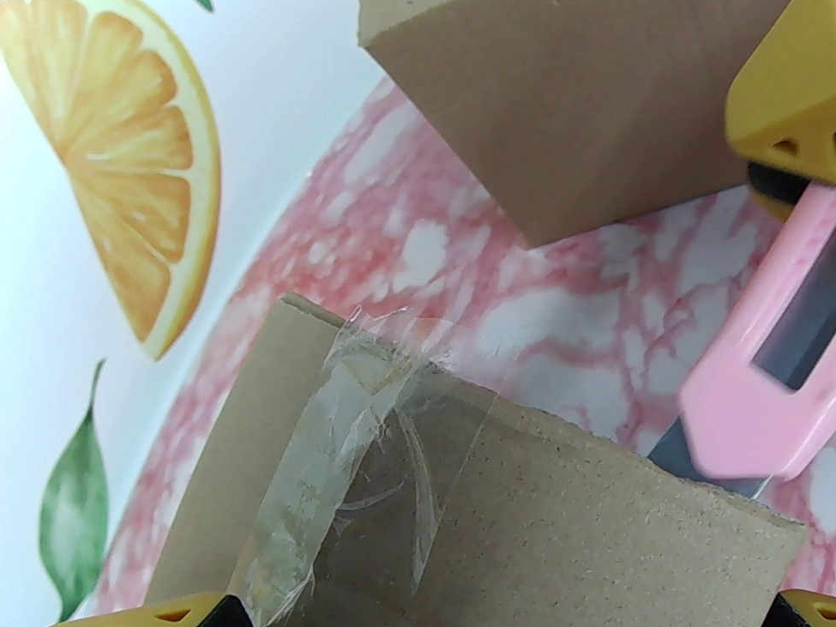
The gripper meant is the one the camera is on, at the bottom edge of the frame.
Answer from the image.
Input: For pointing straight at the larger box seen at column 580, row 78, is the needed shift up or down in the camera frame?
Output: up
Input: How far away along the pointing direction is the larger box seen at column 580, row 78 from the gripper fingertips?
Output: 17 centimetres
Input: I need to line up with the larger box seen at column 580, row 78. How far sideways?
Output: right 5 centimetres
